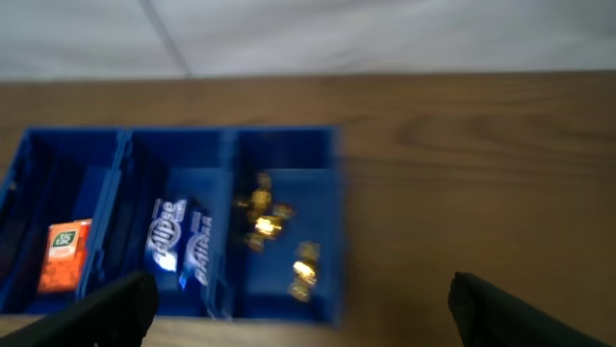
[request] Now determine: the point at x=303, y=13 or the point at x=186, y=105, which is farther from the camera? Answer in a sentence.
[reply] The point at x=186, y=105 is deeper.
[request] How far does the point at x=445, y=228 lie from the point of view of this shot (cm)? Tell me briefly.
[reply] Maybe 32.1 cm.
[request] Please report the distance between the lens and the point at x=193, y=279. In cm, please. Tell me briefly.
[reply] Around 28.1 cm.
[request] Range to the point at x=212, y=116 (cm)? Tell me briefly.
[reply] Depth: 38.1 cm.
